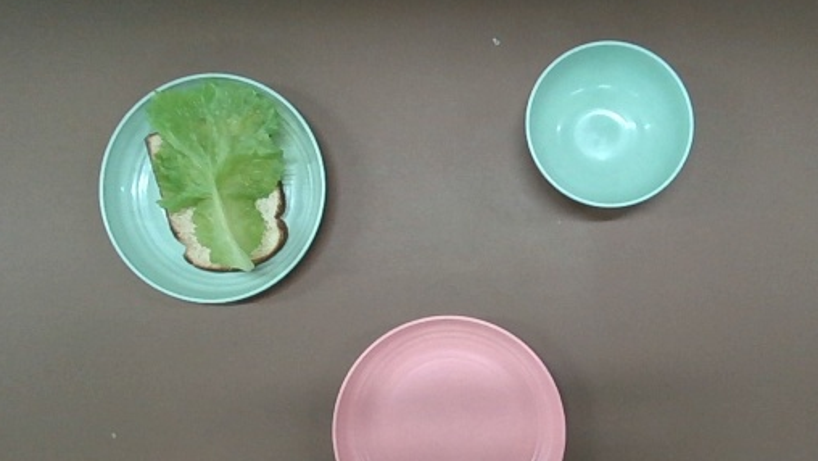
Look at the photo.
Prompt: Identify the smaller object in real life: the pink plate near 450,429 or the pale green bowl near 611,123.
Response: pale green bowl

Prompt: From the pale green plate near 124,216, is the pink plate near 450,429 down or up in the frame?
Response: down

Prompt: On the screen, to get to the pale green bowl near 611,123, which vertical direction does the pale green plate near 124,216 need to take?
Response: up

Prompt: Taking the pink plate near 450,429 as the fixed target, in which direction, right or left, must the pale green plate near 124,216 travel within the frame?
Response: right

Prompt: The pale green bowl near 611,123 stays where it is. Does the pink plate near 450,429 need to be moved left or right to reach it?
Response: right

